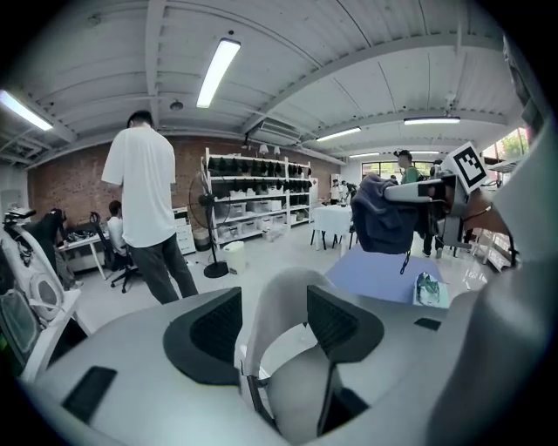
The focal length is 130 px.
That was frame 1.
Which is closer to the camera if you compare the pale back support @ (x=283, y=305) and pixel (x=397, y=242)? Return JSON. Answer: {"estimate": "pixel (x=397, y=242)"}
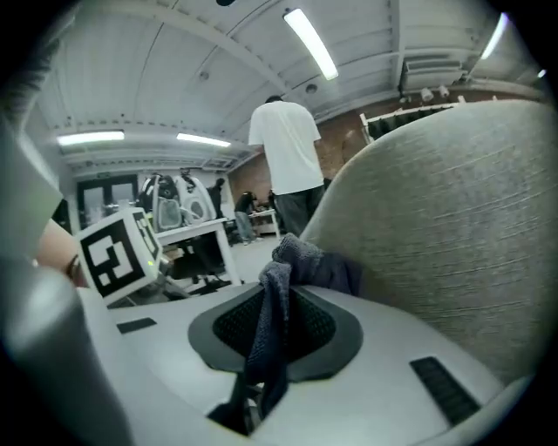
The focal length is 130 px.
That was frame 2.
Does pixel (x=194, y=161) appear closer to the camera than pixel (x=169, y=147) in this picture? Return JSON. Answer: {"estimate": false}
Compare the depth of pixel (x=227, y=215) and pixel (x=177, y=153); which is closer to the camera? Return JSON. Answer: {"estimate": "pixel (x=177, y=153)"}
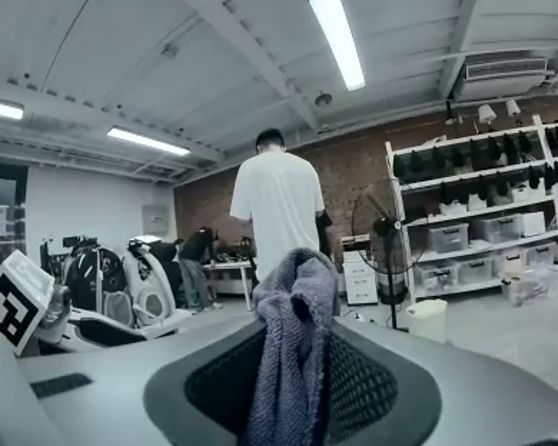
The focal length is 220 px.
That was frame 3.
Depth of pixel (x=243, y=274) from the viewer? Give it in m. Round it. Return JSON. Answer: {"estimate_m": 3.3}
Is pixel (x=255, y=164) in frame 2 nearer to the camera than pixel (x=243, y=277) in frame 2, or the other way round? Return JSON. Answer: {"estimate": "pixel (x=243, y=277) in frame 2"}
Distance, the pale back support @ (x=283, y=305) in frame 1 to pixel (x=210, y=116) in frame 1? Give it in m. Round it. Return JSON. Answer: {"estimate_m": 3.5}
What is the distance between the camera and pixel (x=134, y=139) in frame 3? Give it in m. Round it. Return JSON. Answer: {"estimate_m": 2.4}
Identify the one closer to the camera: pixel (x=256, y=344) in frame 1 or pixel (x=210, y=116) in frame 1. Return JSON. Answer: {"estimate": "pixel (x=256, y=344) in frame 1"}
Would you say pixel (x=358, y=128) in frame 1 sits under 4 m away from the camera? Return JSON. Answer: {"estimate": true}
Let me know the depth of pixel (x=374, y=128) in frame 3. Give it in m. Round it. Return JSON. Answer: {"estimate_m": 2.9}
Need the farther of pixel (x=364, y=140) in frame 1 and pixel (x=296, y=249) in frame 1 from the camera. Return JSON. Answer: {"estimate": "pixel (x=364, y=140) in frame 1"}
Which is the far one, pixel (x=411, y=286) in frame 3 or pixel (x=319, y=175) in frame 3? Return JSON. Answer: {"estimate": "pixel (x=319, y=175) in frame 3"}
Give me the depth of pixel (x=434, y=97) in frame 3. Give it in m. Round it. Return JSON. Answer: {"estimate_m": 2.5}
